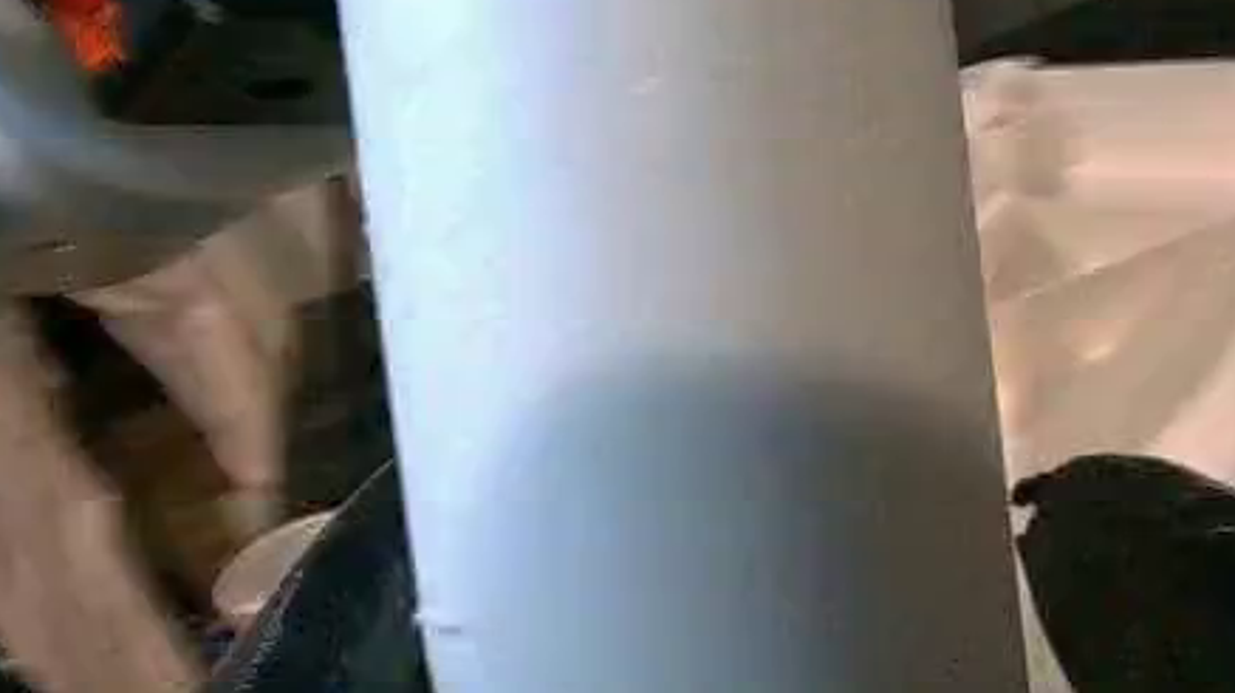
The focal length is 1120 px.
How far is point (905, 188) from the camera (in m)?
0.072
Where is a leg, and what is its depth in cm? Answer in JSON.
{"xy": [679, 301], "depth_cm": 6.8}
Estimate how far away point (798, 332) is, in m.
0.069
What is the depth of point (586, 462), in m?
0.069
